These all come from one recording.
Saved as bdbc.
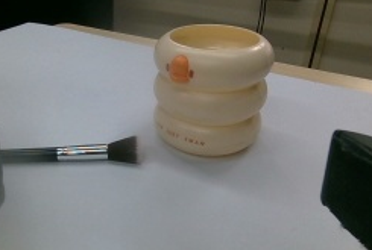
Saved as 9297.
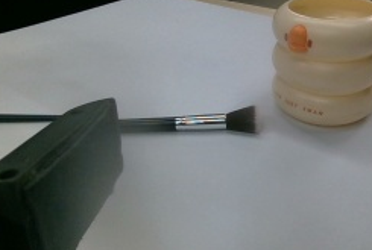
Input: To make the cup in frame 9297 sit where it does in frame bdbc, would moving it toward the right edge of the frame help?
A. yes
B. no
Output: B
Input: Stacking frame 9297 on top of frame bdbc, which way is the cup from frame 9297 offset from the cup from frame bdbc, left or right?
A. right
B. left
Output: A
